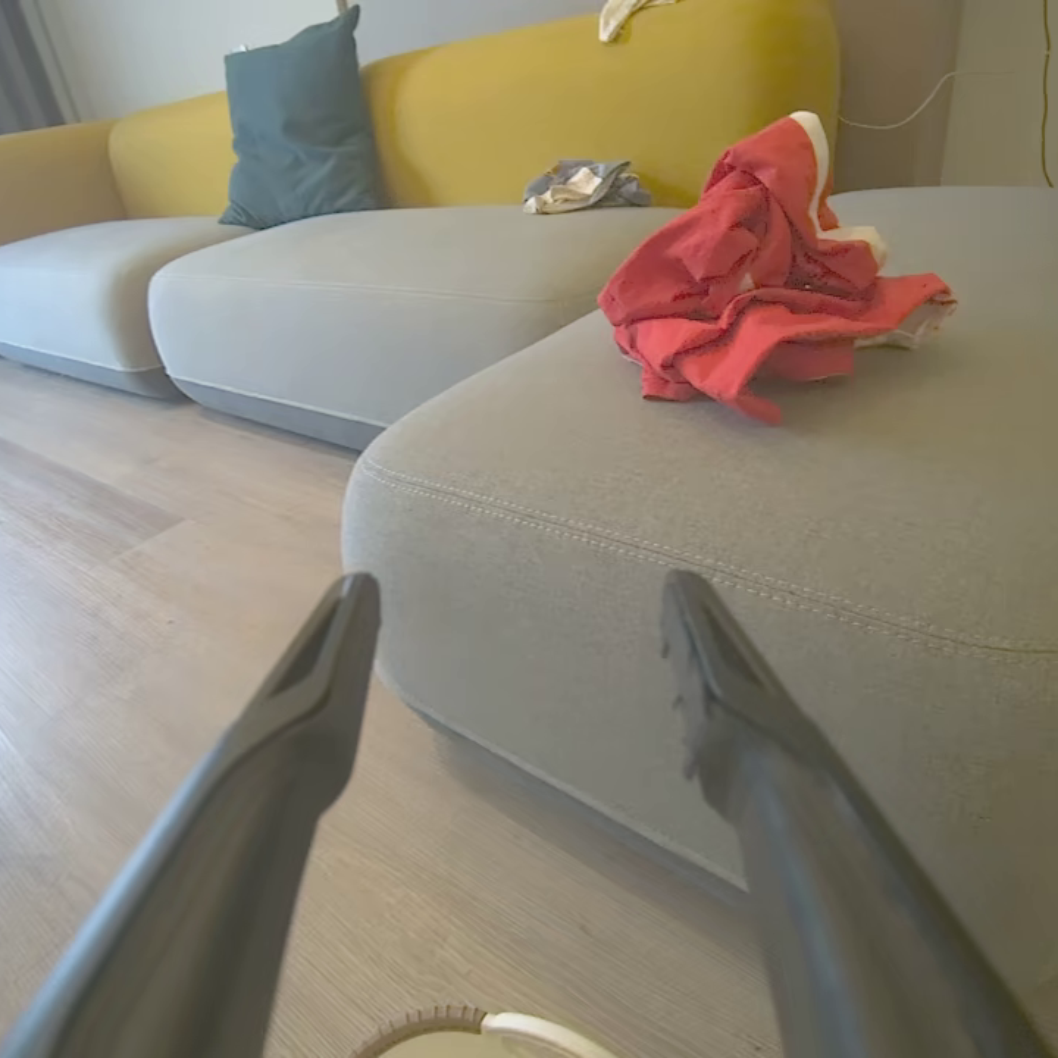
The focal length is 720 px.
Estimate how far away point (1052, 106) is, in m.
1.36
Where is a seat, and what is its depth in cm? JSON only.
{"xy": [779, 485], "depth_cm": 41.0}
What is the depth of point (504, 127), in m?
1.43
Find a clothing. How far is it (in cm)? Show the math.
Position in the image: (766, 278)
Edge pixels: (640, 384), (842, 229)
Apparent size = √((842 − 640)² + (384 − 229)²) = 255 px
True size ≈ 16.6 cm
Distance from the camera = focal length × true size ÷ apparent size = 720 × 16.6 ÷ 255 = 46.9 cm
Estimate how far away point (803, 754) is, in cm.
7.4
